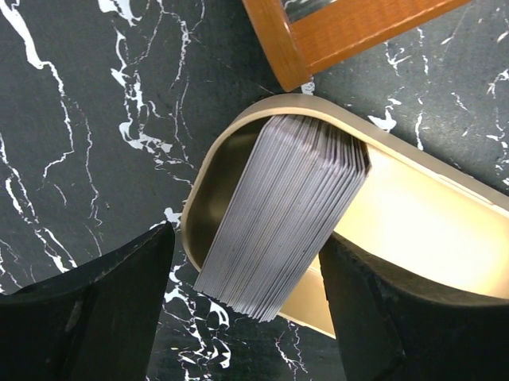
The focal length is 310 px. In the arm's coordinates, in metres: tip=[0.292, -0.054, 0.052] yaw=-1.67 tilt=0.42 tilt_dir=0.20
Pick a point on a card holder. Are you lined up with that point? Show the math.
Card holder: pixel (429, 230)
Where the gripper would land: (244, 232)
Error right in the image: about 0.099 m
Error up in the image: about -0.013 m
Image right, in the arm's axes = (cos(yaw), sin(yaw)) = (cos(-1.67), sin(-1.67)) = (-0.099, -0.995)
Image up, in the arm's axes = (-sin(yaw), cos(yaw)) = (0.995, -0.099)
Move = error right * image right + error up * image up = 0.099 * (-0.099, -0.995) + (-0.013) * (0.995, -0.099) = (-0.023, -0.097) m
Goal = tip + move = (0.292, -0.054) + (-0.023, -0.097) = (0.269, -0.151) m
Distance to move = sqrt((-0.023)^2 + (-0.097)^2) = 0.100 m
Lined up (within 0.02 m)? 0.100 >= 0.02, so no
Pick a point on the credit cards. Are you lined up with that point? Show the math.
Credit cards: pixel (286, 215)
Where the gripper would land: (244, 232)
Error right in the image: about 0.020 m
Error up in the image: about 0.024 m
Image right, in the arm's axes = (cos(yaw), sin(yaw)) = (cos(-1.67), sin(-1.67)) = (-0.099, -0.995)
Image up, in the arm's axes = (-sin(yaw), cos(yaw)) = (0.995, -0.099)
Move = error right * image right + error up * image up = 0.020 * (-0.099, -0.995) + 0.024 * (0.995, -0.099) = (0.022, -0.022) m
Goal = tip + move = (0.292, -0.054) + (0.022, -0.022) = (0.314, -0.076) m
Distance to move = sqrt(0.022^2 + (-0.022)^2) = 0.031 m
Lined up (within 0.02 m)? 0.031 >= 0.02, so no
